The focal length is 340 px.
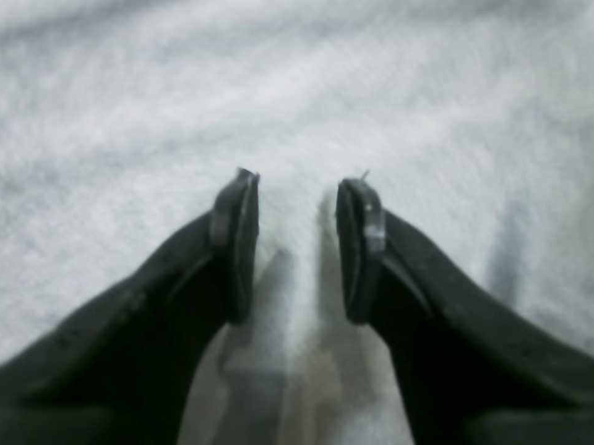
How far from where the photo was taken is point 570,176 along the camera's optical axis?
18.7cm

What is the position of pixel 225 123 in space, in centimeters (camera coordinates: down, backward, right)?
(-4.0, -13.8, -2.9)

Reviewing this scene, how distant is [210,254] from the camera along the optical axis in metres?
0.078

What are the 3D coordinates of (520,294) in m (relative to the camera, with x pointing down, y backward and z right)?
(0.039, -0.180, 0.122)

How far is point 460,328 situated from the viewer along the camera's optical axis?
5.7cm

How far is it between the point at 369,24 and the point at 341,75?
0.028 m

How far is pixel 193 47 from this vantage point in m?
0.134

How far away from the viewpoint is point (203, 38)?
13.5 centimetres

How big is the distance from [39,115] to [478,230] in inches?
7.83

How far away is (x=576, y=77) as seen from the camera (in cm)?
18.6

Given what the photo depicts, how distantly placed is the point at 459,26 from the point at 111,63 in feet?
0.523

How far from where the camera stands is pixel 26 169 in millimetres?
122

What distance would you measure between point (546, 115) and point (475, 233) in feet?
0.257

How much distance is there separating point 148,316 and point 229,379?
0.089 m

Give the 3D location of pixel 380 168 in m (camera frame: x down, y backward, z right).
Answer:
(-0.025, -0.156, 0.039)

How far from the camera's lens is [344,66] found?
0.150 m

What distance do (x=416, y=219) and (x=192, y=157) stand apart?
0.106m

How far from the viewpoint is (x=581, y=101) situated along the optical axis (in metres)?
0.188
